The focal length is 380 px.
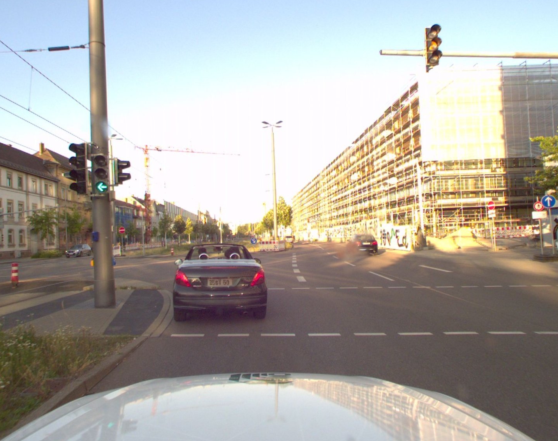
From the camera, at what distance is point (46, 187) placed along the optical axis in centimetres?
5701

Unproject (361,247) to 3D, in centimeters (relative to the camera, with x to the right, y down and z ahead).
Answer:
(567, 185, 2649)

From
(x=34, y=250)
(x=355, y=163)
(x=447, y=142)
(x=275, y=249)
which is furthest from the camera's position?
(x=355, y=163)

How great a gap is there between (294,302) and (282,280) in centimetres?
435

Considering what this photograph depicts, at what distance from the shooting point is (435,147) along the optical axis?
48794mm

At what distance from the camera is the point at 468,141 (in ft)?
161

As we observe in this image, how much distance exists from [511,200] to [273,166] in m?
33.8

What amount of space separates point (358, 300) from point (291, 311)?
2009mm

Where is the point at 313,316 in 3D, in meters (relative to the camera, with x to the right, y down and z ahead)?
(0.64, 1.78, 7.11)

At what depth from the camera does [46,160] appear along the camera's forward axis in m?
62.2

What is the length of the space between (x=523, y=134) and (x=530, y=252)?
3390 cm

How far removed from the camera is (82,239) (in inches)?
2700

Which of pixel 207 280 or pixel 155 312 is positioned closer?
pixel 207 280

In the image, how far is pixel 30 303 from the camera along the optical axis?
8718 mm

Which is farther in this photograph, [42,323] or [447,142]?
[447,142]

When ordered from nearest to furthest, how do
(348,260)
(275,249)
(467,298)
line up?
(467,298) < (348,260) < (275,249)

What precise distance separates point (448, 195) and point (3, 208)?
56.4 m

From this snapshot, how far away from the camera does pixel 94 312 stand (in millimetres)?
7367

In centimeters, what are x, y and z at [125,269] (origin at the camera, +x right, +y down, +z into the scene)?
(-831, 262, 1978)

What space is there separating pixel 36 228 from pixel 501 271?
52449 millimetres

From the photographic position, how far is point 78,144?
24.9 feet

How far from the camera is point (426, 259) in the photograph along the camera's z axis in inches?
889

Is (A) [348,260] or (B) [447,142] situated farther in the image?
(B) [447,142]
